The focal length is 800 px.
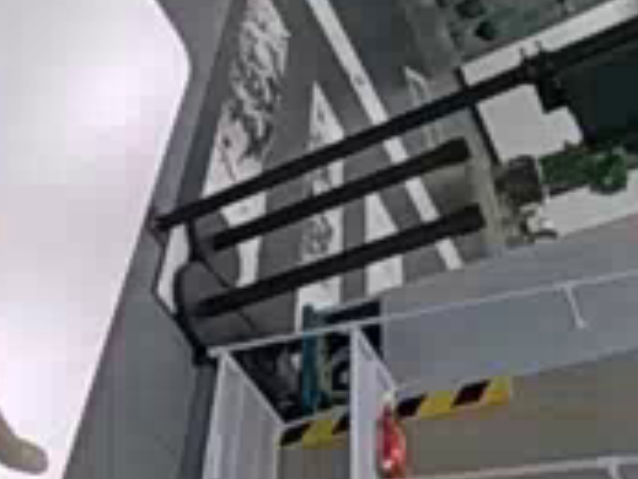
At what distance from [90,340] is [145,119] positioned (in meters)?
0.277

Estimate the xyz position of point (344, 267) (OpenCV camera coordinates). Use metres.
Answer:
(0.061, 0.081, 2.365)

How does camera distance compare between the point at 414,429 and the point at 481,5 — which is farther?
the point at 481,5

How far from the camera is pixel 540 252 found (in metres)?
2.744

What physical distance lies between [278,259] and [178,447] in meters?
1.279

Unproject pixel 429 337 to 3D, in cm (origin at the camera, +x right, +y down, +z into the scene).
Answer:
(33.2, 31.1, 264.6)

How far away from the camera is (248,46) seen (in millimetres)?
3930

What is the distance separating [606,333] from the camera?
94.25 inches

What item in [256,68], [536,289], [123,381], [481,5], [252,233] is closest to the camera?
[123,381]

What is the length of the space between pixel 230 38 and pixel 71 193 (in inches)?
127.63

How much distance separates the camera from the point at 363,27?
22.672 feet

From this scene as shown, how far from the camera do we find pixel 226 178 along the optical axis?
3127mm

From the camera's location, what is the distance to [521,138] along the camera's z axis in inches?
381.02

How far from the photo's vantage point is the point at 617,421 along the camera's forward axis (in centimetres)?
222.3

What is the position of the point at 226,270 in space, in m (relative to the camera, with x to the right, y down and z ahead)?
(-0.328, 0.109, 2.786)

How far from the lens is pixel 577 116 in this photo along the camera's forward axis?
210.7 centimetres

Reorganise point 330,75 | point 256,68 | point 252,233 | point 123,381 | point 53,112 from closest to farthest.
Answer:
point 53,112 < point 123,381 < point 252,233 < point 256,68 < point 330,75

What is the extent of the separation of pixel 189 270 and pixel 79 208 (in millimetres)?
1905

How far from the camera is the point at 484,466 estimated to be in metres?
2.283

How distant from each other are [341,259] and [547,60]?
2.409ft

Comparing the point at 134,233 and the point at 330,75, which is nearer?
the point at 134,233

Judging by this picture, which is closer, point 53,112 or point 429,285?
point 53,112

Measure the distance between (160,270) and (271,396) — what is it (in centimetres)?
63.2
